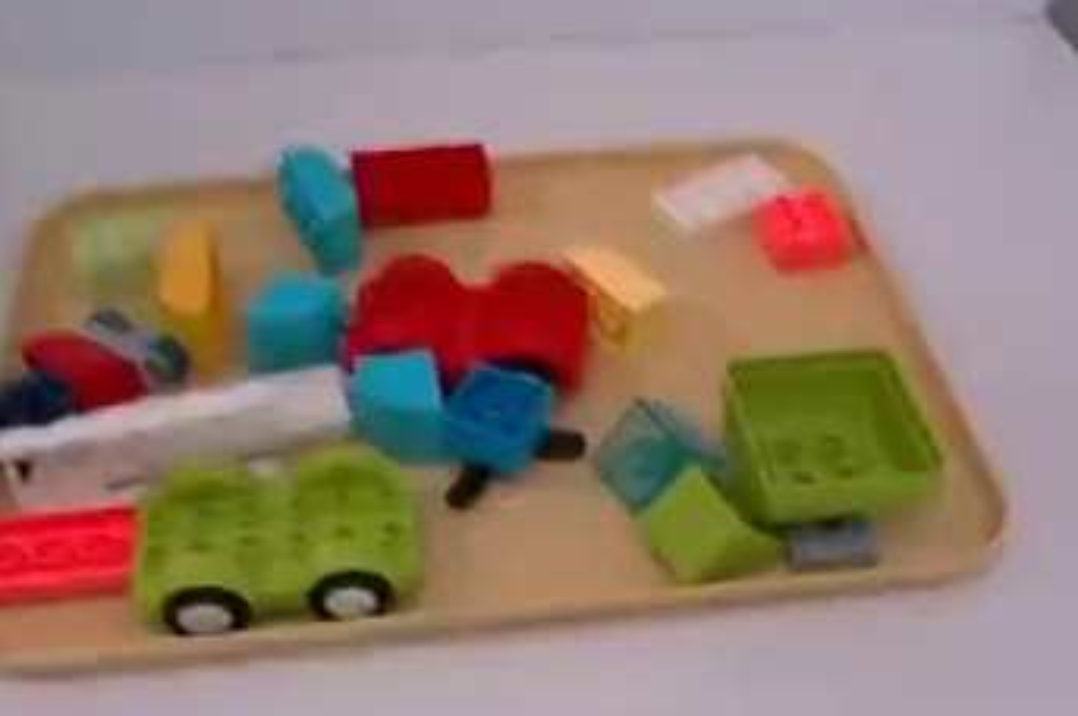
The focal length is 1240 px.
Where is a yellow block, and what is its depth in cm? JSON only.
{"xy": [620, 287], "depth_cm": 49.8}
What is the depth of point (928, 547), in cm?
44.2
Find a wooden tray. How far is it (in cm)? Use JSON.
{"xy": [551, 547], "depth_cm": 44.5}
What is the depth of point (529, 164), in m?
0.604
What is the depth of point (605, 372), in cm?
50.7
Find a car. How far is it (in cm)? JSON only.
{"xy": [315, 538], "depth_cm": 41.7}
